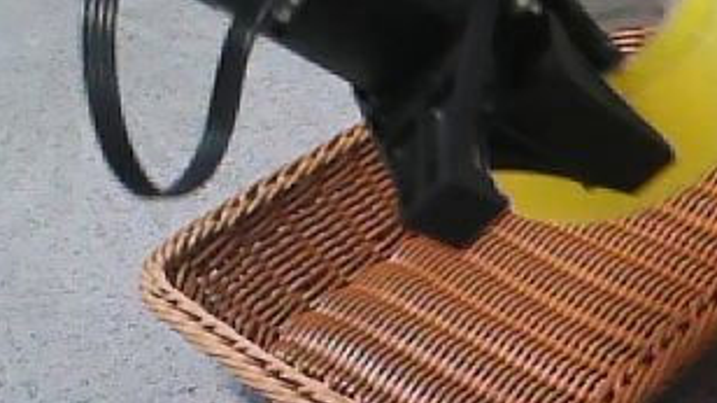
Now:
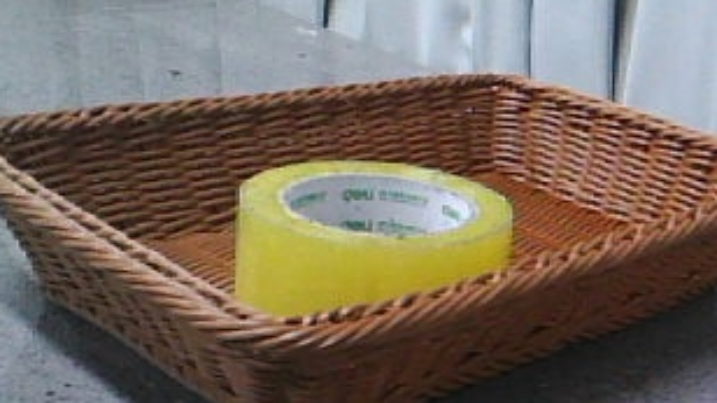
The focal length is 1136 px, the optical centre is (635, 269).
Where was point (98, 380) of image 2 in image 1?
out of view
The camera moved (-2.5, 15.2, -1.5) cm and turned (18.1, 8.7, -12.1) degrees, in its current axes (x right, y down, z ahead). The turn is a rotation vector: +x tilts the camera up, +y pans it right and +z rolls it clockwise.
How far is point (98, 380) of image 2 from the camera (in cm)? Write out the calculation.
In image 1: out of view, so can't triangulate
Estimated depth ≈ 42.8 cm
